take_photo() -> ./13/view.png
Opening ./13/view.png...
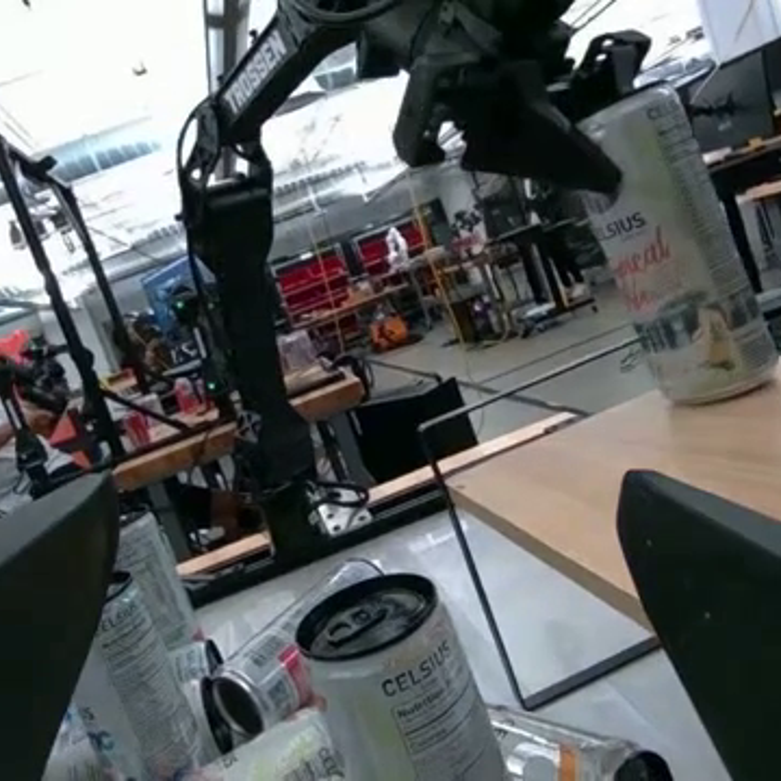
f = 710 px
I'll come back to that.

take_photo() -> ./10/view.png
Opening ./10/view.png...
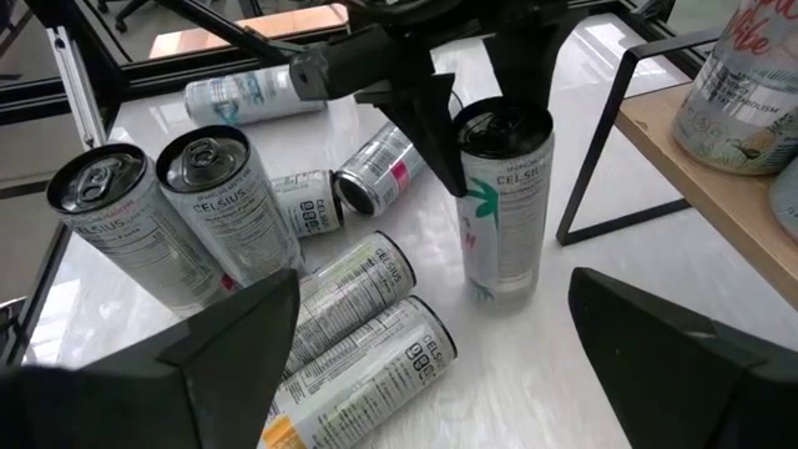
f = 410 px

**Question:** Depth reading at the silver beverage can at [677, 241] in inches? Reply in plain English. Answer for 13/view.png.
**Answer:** 13.6 inches.

